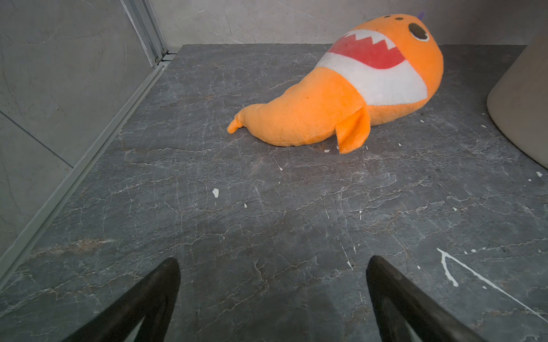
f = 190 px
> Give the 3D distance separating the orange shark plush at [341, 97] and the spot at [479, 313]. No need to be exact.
0.18 meters
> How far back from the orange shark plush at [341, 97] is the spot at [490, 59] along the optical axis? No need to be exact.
0.16 meters
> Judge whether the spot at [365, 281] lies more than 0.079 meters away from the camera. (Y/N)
Y
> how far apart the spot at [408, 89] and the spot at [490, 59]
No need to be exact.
0.33 meters
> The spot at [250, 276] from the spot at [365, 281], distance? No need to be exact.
0.09 meters
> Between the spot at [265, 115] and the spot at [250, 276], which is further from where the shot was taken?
the spot at [265, 115]
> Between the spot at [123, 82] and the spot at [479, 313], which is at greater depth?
the spot at [123, 82]
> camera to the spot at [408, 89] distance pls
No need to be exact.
0.17 meters
